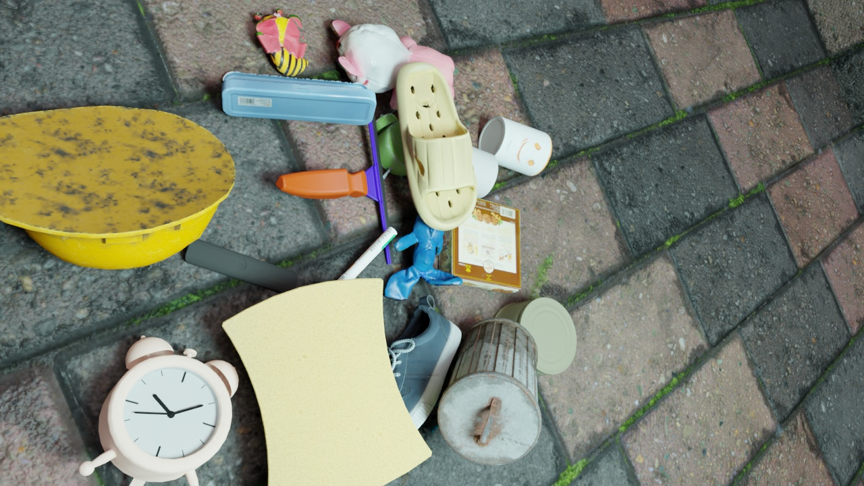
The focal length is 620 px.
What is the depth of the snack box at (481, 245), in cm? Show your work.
Edge pixels: (485, 200), (485, 289)
True span parallel to the image plane ≈ 14.8 cm
Span in pixels = 289 − 200 = 89 px
Distance = focal length × true span ÷ span in pixels = 620 × 14.8 ÷ 89 = 103.1 cm
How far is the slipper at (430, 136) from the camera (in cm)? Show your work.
Edge pixels: (425, 63), (449, 230)
True span parallel to the image plane ≈ 25.0 cm
Span in pixels = √((449 − 425)² + (230 − 63)²) = 169 px
Distance = focal length × true span ÷ span in pixels = 620 × 25.0 ÷ 169 = 91.7 cm
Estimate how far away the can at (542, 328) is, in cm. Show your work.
Edge pixels: (512, 303), (565, 370)
True span parallel to the image plane ≈ 14.1 cm
Span in pixels = √((565 − 512)² + (370 − 303)²) = 85 px
Distance = focal length × true span ÷ span in pixels = 620 × 14.1 ÷ 85 = 102.8 cm
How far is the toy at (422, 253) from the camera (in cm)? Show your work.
Edge pixels: (442, 231), (386, 296)
True span parallel to the image plane ≈ 13.2 cm
Span in pixels = √((442 − 386)² + (296 − 231)²) = 86 px
Distance = focal length × true span ÷ span in pixels = 620 × 13.2 ÷ 86 = 95.2 cm
